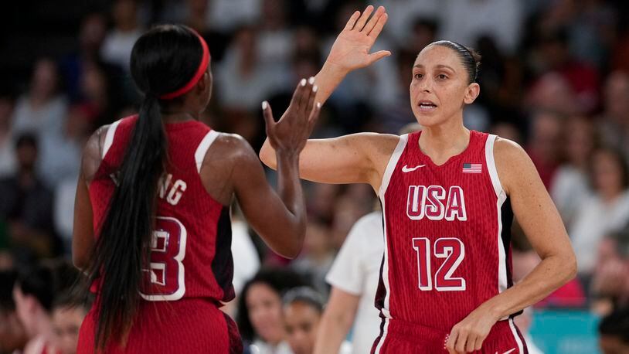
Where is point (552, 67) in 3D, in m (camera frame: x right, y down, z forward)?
(2.43, -1.12, 22.72)

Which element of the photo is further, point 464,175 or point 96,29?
point 96,29

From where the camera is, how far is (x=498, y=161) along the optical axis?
9008 mm

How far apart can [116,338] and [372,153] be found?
6.15ft

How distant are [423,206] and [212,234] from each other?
1.28 meters

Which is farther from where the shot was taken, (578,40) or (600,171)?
(578,40)

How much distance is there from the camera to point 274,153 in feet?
30.0

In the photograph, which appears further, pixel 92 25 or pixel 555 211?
pixel 92 25

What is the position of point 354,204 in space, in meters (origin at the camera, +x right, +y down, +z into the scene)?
(0.36, 0.25, 20.39)

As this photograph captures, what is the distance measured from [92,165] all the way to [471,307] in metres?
1.71

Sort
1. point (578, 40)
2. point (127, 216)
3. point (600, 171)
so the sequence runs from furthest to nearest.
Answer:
point (578, 40) > point (600, 171) > point (127, 216)

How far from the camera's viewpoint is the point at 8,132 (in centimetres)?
2552

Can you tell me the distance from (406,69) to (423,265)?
13773 mm

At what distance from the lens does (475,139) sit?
30.3ft

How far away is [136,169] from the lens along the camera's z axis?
307 inches

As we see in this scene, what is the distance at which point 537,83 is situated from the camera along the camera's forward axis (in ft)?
74.5

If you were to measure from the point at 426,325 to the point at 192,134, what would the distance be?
1494 mm

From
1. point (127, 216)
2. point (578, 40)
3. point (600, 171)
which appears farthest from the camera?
point (578, 40)

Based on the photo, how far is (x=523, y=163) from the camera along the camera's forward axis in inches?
352

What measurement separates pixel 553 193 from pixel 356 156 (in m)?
11.2

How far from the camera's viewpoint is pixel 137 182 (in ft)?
25.6

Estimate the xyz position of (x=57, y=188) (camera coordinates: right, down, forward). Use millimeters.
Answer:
(-2764, 121, 23922)

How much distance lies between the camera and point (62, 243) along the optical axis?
23.3 meters
